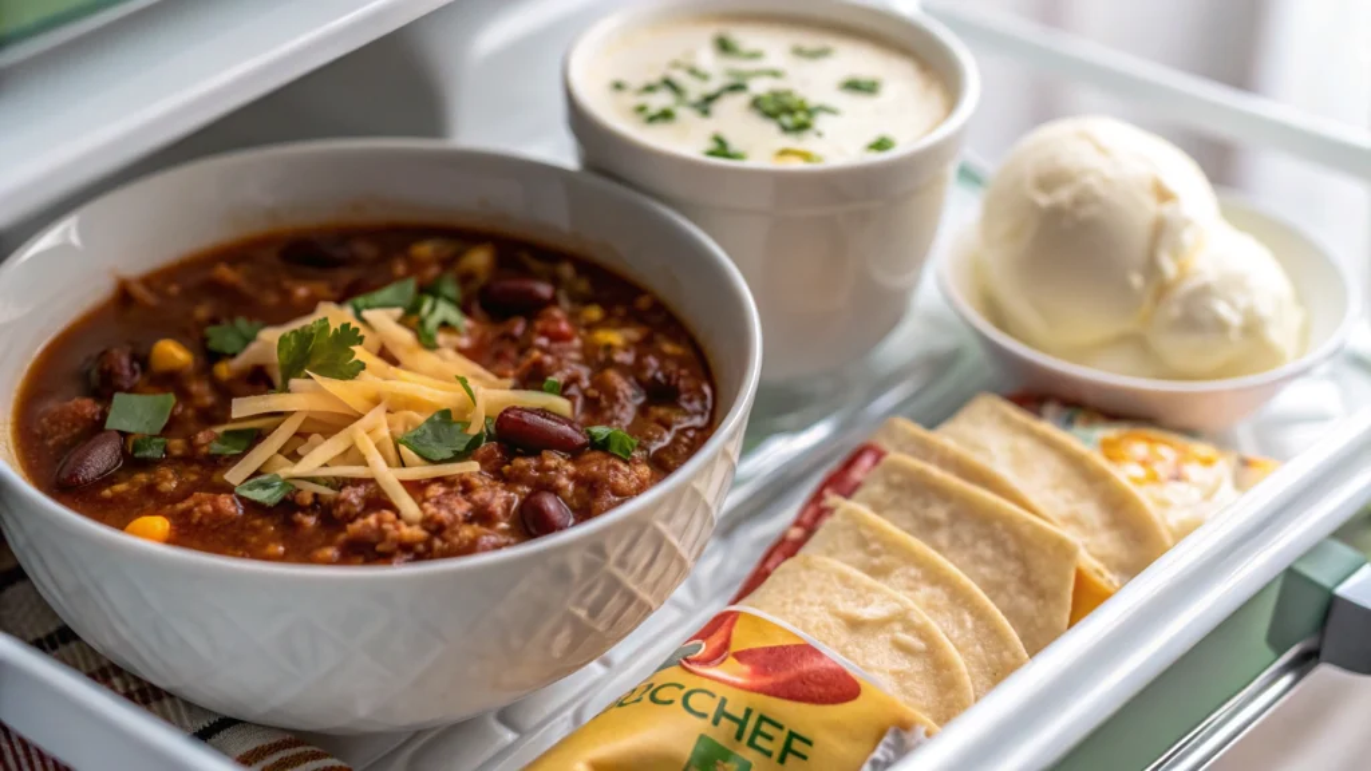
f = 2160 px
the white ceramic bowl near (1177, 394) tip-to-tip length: 4 in
